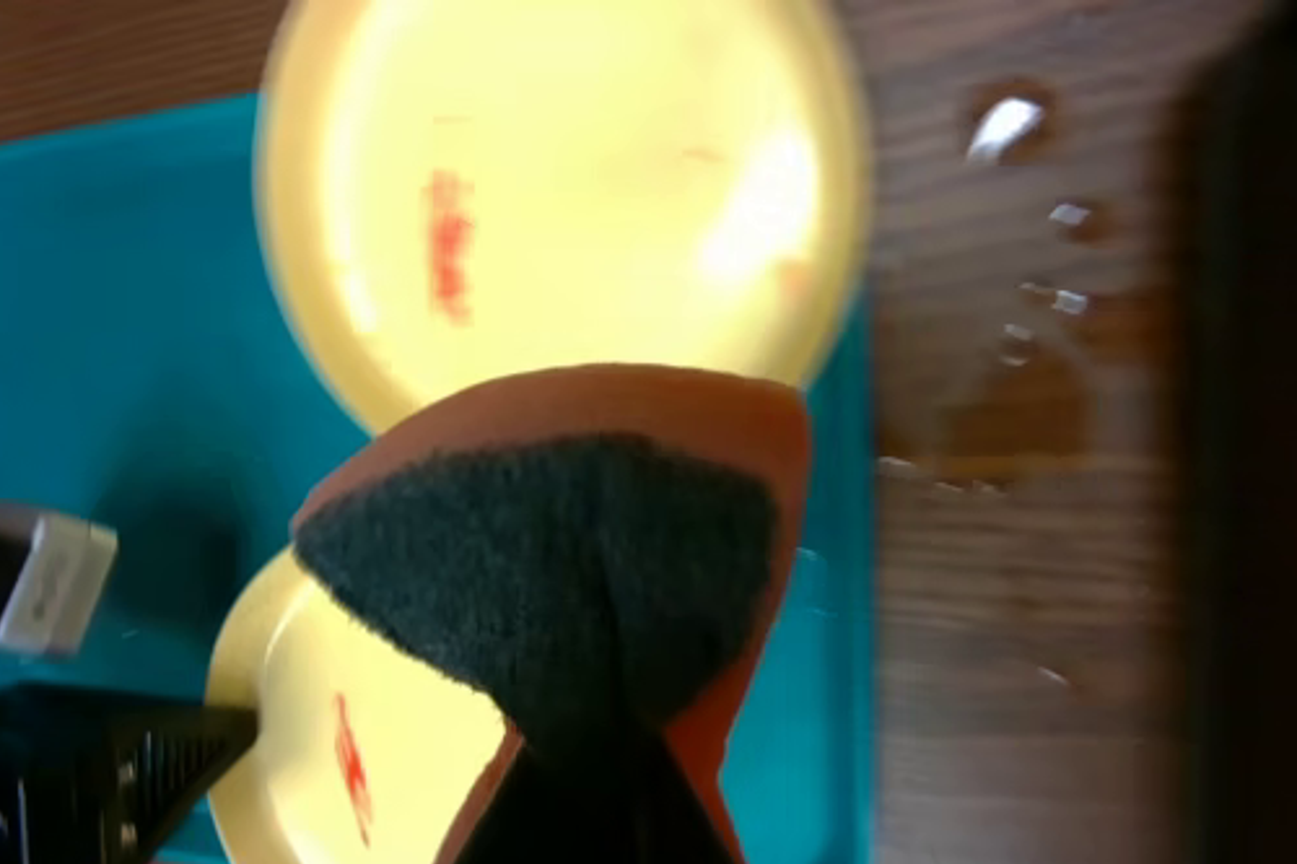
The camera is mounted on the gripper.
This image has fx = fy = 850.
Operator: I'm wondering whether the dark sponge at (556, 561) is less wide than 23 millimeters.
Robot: no
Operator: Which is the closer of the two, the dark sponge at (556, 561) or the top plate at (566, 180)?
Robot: It's the dark sponge.
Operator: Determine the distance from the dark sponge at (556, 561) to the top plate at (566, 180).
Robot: Straight line: 20.3 centimeters.
